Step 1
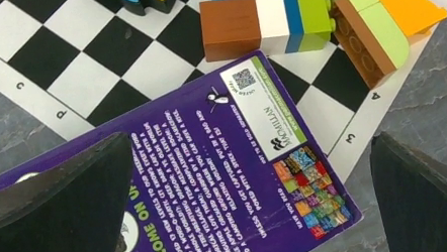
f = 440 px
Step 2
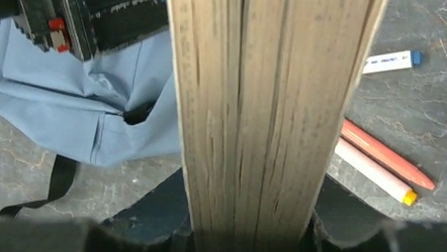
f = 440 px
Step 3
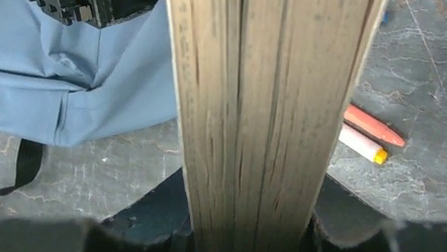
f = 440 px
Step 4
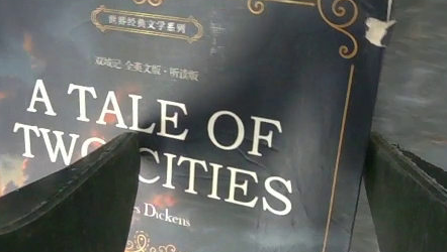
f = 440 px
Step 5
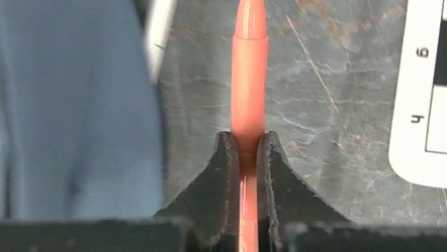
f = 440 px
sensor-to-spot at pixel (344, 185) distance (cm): 25.5
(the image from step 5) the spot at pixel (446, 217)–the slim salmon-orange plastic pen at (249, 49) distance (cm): 18.7
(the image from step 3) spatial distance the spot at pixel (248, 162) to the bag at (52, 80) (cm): 44.2
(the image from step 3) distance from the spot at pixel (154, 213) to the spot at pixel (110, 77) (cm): 35.4
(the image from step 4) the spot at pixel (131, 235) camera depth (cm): 16.9
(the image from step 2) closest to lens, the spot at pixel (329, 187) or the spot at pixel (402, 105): spot at pixel (329, 187)
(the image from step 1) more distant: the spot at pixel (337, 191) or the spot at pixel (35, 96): spot at pixel (35, 96)
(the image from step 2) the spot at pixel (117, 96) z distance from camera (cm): 47.1
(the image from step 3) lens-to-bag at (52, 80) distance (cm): 46.9
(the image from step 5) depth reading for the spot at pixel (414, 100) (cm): 23.7
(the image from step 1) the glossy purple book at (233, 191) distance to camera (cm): 27.0
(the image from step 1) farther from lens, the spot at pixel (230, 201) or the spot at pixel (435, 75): spot at pixel (435, 75)
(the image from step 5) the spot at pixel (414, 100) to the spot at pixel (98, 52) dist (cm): 17.1
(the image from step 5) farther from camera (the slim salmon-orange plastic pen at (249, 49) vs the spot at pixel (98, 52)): spot at pixel (98, 52)
